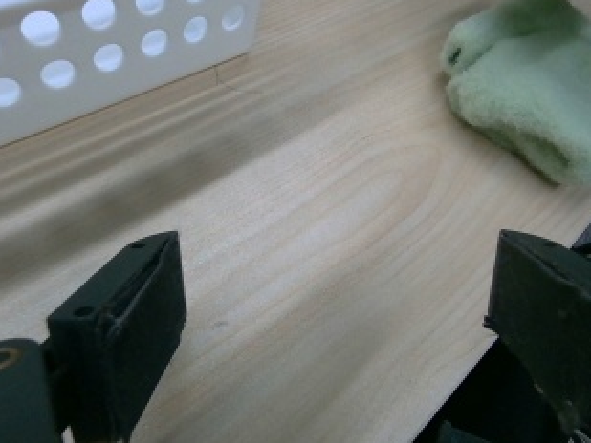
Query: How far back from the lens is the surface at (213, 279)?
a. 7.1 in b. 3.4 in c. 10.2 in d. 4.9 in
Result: d
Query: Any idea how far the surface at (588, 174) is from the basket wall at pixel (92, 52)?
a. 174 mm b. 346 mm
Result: a
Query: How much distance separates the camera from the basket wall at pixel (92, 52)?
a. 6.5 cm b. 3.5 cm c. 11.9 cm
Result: c
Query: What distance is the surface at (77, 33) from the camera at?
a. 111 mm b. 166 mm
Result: a
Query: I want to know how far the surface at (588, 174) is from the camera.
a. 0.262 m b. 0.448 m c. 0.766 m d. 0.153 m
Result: d
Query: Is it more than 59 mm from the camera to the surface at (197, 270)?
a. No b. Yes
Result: b
